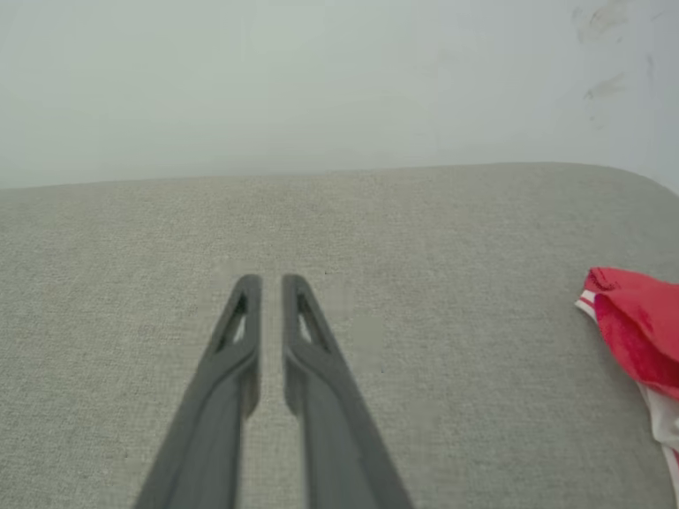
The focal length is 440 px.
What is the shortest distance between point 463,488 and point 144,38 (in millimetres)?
603

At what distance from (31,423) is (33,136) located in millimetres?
565

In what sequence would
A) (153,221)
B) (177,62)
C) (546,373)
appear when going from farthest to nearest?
(177,62)
(153,221)
(546,373)

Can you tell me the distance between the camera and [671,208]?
0.43 m

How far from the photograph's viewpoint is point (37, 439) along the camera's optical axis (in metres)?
0.21

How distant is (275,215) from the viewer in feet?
1.28

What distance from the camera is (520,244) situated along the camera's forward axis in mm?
356

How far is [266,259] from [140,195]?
202mm

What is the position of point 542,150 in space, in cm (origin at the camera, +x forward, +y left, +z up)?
(66.2, -28.3, 14.7)

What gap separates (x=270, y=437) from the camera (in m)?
0.22

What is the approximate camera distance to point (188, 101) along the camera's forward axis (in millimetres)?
589

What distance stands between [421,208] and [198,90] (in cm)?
37.4

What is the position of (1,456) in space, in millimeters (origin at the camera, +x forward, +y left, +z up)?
(203, 183, -111)

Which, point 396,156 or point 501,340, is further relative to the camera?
point 396,156

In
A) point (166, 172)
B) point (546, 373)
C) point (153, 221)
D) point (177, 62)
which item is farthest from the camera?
point (166, 172)

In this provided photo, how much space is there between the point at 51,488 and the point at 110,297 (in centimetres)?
13.6

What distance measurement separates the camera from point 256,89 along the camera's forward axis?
0.59 meters

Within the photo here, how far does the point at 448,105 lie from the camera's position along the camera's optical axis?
0.62 metres

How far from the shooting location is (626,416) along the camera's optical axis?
0.24 m

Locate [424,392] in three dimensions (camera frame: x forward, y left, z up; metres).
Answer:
(0.246, -0.046, -0.076)

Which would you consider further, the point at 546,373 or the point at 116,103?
the point at 116,103

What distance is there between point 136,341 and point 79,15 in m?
0.50
